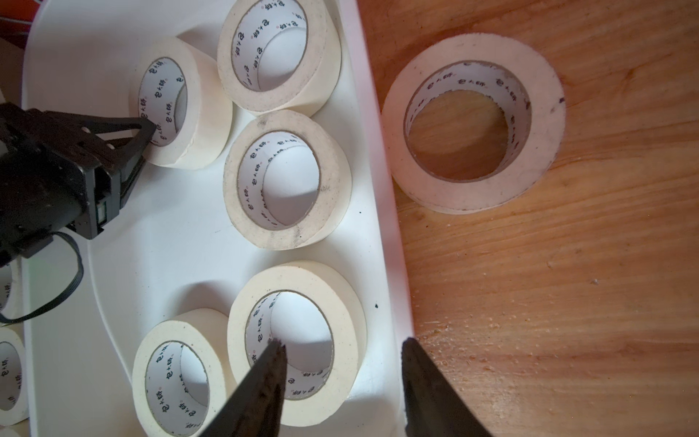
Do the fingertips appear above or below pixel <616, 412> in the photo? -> above
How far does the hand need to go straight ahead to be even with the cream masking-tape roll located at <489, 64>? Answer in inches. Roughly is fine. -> approximately 5 in
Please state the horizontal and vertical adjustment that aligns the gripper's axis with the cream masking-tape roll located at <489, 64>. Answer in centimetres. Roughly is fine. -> 10 cm right; 10 cm up
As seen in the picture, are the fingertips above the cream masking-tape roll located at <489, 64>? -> no
